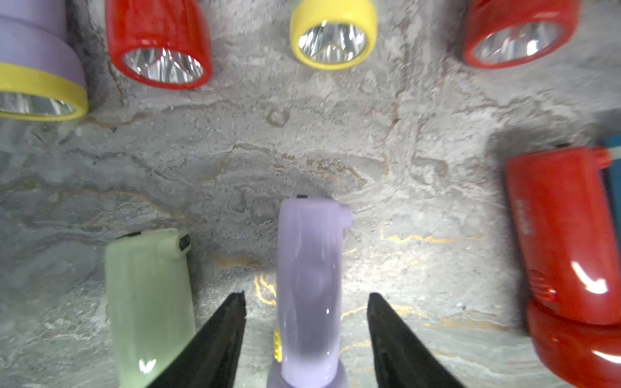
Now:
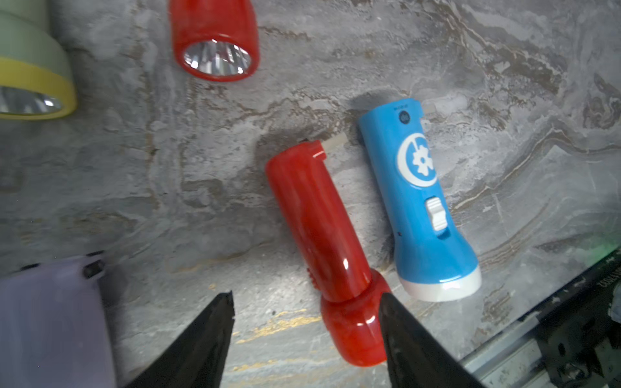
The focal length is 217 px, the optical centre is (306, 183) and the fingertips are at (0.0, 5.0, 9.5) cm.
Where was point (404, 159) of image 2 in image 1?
out of view
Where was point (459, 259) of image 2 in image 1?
out of view
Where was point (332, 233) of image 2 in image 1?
[597, 248]
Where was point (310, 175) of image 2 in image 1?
[582, 182]
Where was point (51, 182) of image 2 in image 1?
[307, 127]
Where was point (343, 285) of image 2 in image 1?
[585, 305]
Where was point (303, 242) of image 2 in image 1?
[542, 247]
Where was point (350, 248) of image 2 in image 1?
[612, 271]
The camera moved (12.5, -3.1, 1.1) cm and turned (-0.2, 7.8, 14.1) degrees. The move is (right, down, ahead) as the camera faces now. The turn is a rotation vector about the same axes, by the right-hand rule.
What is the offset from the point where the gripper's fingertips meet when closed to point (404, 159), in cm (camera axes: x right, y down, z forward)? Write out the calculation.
Match in image 1: out of view, so can't triangulate
Depth: about 13.2 cm
Right of the camera = (x - centre x) * depth / focal length = (404 - 306) * 13.2 / 217 = 6.0 cm
Down from the camera = (y - centre y) * depth / focal length = (159 - 183) * 13.2 / 217 = -1.5 cm
Offset = (right, down, depth) - fingertips = (6.0, -1.5, 13.2) - (0.0, 5.0, 9.5) = (6.0, -6.5, 3.7) cm
Between the fingers? no
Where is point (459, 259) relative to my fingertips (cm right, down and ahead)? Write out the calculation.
Match in image 1: out of view, so can't triangulate
Depth: about 12.5 cm
Right of the camera: about 8.8 cm
Down from the camera: about 4.1 cm
Offset = (right, down, depth) - fingertips = (8.8, 4.1, 12.5) - (0.0, 5.0, 9.5) = (8.8, -0.9, 3.0) cm
Between the fingers? no
